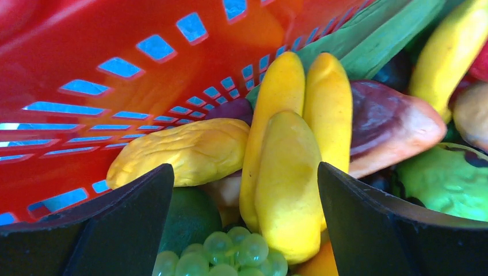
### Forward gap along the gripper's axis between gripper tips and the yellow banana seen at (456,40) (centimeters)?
9.2 centimeters

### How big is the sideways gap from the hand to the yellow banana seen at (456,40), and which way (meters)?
right: 0.158 meters

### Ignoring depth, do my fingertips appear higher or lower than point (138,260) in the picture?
higher

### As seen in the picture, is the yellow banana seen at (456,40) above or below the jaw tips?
above

